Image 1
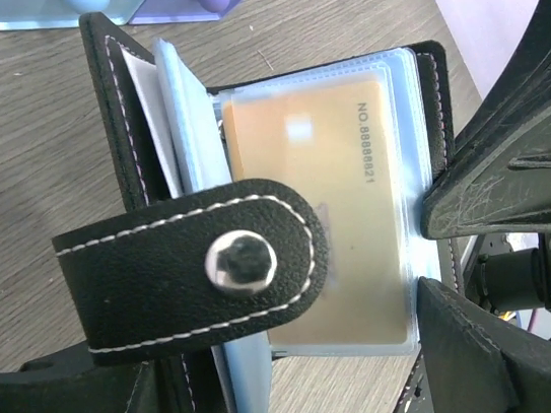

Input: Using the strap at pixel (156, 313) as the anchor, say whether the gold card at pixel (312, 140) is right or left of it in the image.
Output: Right.
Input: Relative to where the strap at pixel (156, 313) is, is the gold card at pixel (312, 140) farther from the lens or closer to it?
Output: Farther.
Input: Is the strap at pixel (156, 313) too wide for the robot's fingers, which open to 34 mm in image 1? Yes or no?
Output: No.
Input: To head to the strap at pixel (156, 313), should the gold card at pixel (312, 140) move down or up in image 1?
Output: Down.
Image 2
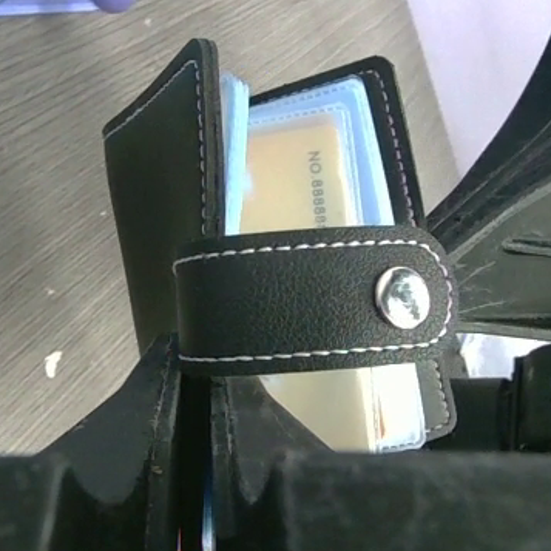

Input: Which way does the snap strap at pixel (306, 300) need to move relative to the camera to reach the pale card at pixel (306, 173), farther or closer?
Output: Farther.
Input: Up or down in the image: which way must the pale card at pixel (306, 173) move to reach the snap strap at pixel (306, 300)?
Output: Down.
